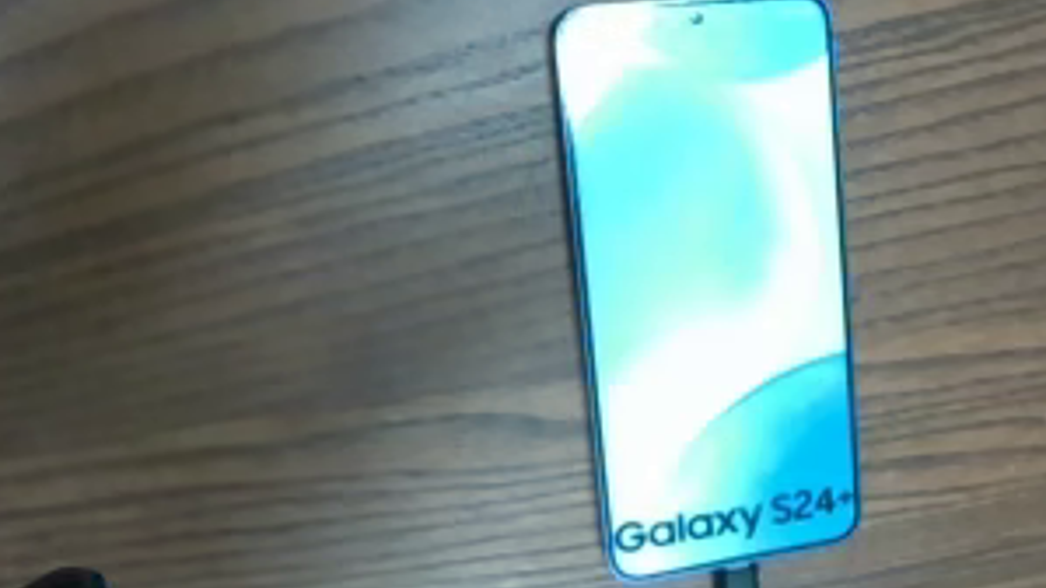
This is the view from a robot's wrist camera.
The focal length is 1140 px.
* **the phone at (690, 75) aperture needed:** 7.4 cm
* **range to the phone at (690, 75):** 30.0 cm
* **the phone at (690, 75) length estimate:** 15.7 cm
